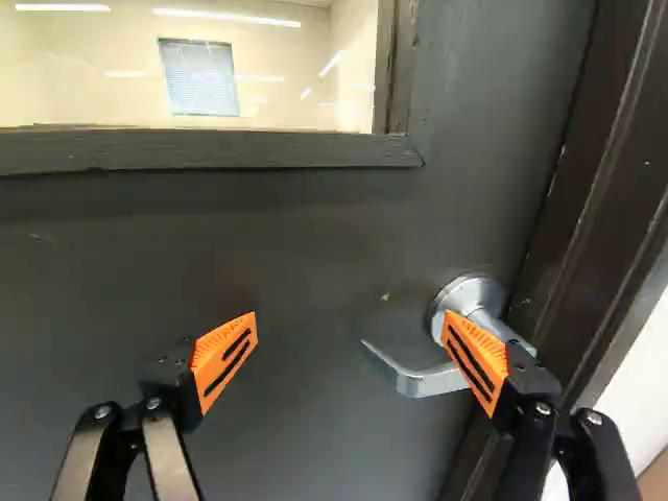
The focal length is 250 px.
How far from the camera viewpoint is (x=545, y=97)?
0.189m

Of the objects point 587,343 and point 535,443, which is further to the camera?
point 587,343

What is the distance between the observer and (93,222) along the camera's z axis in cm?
14.1

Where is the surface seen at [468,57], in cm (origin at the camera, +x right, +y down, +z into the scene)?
(8.4, -13.5, 16.3)

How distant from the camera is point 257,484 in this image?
276 mm

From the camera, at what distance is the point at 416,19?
13.9 centimetres

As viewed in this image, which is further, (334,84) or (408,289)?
(408,289)

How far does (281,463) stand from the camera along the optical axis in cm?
27.2

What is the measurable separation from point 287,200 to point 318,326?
108 millimetres

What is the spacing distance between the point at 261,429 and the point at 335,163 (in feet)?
0.834

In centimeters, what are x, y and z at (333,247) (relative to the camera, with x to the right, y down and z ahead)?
(-0.7, -1.0, 18.9)

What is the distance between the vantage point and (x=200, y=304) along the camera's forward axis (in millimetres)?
178

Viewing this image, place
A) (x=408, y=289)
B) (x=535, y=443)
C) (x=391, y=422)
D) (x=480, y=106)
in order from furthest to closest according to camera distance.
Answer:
(x=391, y=422) → (x=408, y=289) → (x=480, y=106) → (x=535, y=443)

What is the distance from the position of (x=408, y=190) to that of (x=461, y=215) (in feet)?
0.191

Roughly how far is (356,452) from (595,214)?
34.8 centimetres

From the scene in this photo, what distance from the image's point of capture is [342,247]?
19.1cm

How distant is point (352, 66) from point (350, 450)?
0.383 m

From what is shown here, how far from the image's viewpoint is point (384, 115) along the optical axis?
0.562 feet

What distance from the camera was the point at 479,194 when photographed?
20.8 cm

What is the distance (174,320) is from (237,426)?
128 millimetres

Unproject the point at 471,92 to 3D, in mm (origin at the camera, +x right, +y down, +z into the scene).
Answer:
(90, -118, 172)

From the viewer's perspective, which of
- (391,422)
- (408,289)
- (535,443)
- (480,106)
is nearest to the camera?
(535,443)

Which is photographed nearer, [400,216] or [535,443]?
[535,443]
